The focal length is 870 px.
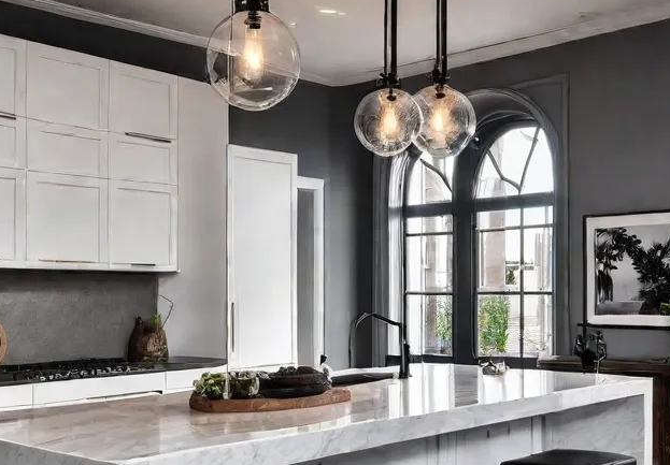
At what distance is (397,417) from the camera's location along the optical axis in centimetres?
276

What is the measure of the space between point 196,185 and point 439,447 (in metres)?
2.81

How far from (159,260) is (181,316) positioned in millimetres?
525

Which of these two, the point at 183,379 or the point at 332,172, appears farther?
the point at 332,172

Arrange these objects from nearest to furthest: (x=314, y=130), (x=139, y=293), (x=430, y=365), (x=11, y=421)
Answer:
(x=11, y=421), (x=430, y=365), (x=139, y=293), (x=314, y=130)

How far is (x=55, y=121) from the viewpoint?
4931mm

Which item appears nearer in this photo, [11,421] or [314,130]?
[11,421]

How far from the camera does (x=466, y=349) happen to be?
22.7 ft

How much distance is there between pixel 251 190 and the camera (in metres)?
6.15

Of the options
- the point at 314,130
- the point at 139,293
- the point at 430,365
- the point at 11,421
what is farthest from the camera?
the point at 314,130

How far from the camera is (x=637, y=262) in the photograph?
228 inches

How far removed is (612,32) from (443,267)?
2.23 m

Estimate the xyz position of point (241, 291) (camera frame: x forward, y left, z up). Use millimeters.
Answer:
(5971, 647, -410)

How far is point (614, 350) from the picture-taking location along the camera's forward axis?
5.86m

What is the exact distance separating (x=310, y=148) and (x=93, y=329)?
2.58 meters

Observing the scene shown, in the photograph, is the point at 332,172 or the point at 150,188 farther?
the point at 332,172

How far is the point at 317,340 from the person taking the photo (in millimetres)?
7120

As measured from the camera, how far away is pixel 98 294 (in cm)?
552

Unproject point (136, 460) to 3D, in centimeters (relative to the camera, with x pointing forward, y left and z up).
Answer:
(198, 46, -53)

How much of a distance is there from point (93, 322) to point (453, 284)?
9.78 ft

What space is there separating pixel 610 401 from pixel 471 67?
3.36m

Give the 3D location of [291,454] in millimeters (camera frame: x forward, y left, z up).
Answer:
(2391, 120, -622)

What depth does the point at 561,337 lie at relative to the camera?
614 centimetres
